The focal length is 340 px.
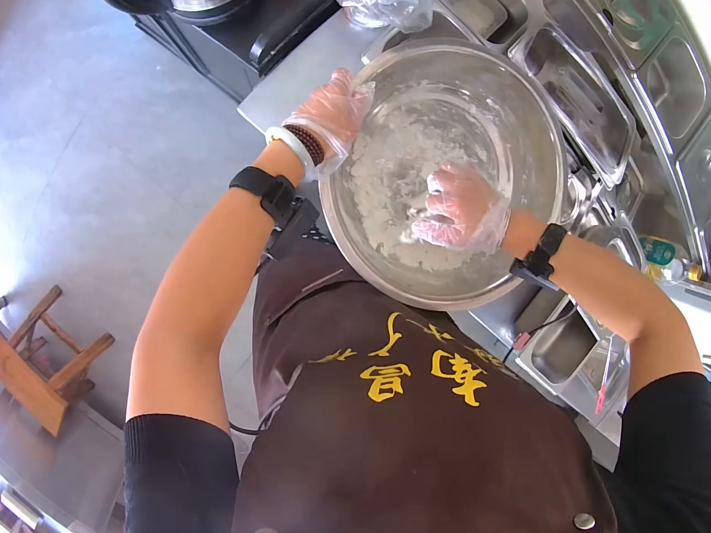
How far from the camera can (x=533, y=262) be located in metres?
0.34

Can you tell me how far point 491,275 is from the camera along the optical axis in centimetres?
46.3

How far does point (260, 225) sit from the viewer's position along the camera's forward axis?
28.5 centimetres

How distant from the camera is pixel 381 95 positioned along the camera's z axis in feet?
1.40

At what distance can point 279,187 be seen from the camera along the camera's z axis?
292 mm

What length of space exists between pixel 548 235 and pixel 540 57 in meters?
0.41

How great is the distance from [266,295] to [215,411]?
1.052 feet

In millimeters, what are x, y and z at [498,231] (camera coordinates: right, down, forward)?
(158, -37, 354)

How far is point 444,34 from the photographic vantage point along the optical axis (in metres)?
0.45

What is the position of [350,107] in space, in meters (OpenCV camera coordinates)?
(-0.006, -0.160, 0.320)

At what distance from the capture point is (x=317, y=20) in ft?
1.29

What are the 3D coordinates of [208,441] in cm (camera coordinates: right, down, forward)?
(-10.1, 12.1, 19.8)

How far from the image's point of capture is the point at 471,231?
0.36 metres

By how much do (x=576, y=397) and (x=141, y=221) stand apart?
5.007 feet

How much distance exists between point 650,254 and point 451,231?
1.720 ft

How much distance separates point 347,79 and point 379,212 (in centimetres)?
20.1

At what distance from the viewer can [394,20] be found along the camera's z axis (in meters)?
0.32

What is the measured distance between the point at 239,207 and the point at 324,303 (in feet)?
0.63
